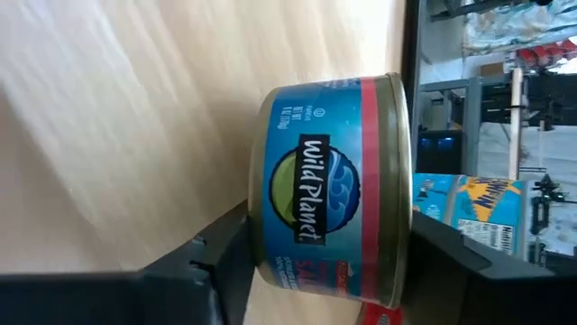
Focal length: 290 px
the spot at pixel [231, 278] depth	0.070 metres
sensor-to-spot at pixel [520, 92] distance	2.535 metres
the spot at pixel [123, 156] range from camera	0.099 metres
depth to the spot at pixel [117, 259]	0.099 metres
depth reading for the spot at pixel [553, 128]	2.720 metres
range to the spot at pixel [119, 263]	0.100 metres
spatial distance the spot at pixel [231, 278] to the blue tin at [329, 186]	0.034 metres
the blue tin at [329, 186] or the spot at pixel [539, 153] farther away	the spot at pixel [539, 153]
